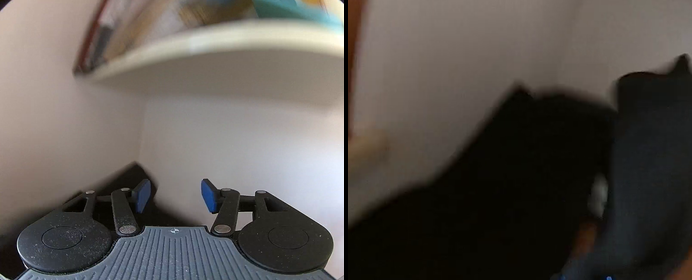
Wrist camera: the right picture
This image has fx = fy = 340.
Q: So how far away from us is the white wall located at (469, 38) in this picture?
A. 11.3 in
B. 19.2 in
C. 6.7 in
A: B
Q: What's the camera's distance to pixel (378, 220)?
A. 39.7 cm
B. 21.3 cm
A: A
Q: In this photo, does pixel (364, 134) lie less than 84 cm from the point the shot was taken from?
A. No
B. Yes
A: B
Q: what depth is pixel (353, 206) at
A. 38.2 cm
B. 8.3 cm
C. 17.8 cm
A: A
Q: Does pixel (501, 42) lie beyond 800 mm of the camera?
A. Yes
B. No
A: B
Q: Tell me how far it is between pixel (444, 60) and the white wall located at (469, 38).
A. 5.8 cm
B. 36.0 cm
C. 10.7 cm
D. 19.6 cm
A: A
